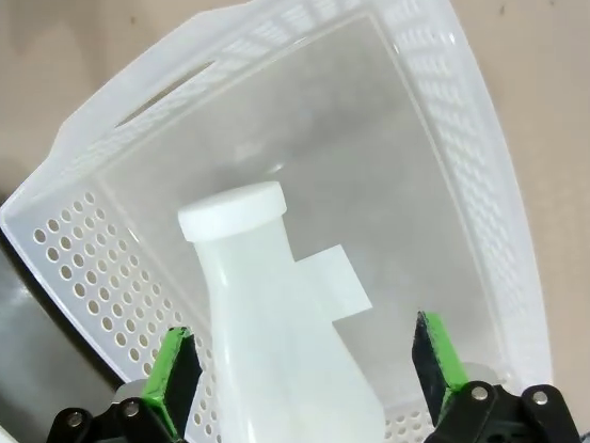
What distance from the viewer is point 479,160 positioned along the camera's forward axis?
139 mm

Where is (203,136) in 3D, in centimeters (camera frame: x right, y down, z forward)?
(-5.0, -4.7, 20.5)

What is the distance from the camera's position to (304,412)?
19.0 centimetres

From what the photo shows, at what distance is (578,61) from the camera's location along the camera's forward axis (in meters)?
0.163

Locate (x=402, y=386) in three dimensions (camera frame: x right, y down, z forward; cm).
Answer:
(8.2, 12.5, 26.9)

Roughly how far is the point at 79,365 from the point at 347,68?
0.315 metres

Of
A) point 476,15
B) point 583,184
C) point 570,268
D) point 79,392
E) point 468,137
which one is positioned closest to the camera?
point 468,137

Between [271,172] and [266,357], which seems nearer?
[266,357]

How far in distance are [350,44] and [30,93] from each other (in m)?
0.199

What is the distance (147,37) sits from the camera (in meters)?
0.184

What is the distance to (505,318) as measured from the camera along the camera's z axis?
0.225m

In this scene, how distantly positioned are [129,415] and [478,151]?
0.146 metres

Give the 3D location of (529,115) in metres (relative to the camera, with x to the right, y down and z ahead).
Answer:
(0.129, -0.060, 0.181)

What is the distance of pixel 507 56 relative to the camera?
170 millimetres

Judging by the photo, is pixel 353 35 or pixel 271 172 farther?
pixel 271 172

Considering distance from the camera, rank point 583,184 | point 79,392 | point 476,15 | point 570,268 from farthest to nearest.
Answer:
point 79,392
point 570,268
point 583,184
point 476,15

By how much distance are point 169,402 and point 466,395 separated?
82mm

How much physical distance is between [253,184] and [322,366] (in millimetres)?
106

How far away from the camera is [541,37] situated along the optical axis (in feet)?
0.534

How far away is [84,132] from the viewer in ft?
0.442

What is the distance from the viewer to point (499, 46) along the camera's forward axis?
0.553 ft

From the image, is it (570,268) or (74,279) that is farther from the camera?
(570,268)

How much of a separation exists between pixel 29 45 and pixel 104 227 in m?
0.131
